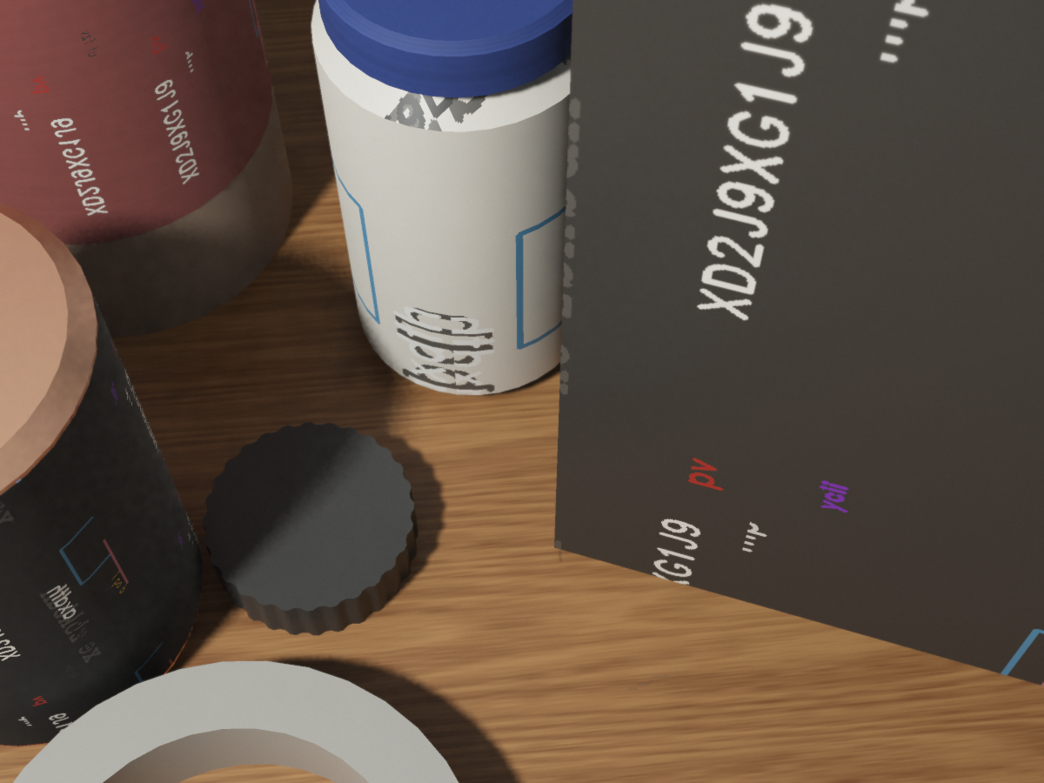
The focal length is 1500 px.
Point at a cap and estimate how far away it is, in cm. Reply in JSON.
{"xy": [311, 528], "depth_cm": 34.7}
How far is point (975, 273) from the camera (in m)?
0.231
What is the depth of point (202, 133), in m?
0.347
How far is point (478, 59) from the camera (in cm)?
27.9
